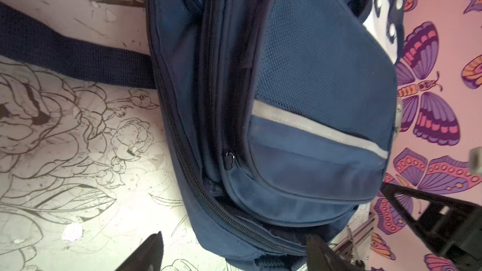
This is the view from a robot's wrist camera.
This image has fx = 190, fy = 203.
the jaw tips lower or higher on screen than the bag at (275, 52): lower
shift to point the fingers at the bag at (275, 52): 29 mm right, then 80 mm up
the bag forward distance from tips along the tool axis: 74 mm
